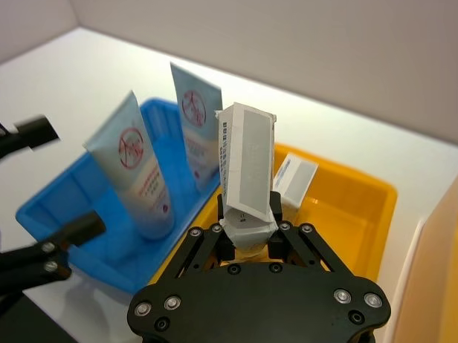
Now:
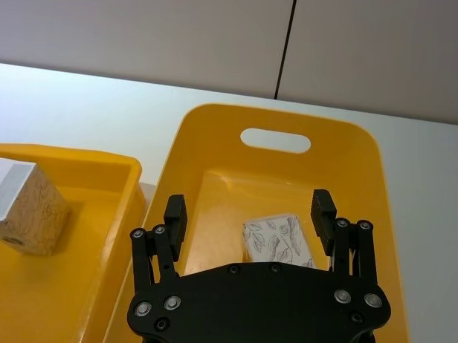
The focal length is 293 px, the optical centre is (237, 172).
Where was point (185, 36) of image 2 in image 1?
[439, 80]
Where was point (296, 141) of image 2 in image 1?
out of view
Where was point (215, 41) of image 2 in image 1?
out of view
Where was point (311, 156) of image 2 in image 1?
out of view
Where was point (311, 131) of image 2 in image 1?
out of view
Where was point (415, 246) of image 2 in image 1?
out of view
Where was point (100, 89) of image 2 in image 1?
[322, 113]
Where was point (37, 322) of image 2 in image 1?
hidden
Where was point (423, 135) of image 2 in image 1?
out of view
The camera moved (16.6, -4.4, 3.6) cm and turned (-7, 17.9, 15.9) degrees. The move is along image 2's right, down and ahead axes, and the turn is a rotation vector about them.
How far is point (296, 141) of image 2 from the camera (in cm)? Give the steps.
Match in image 1: out of view, so can't triangulate
Depth by eye ≈ 42.6 cm
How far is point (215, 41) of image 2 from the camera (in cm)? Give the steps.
Match in image 1: out of view, so can't triangulate
Depth by eye ≈ 39.5 cm
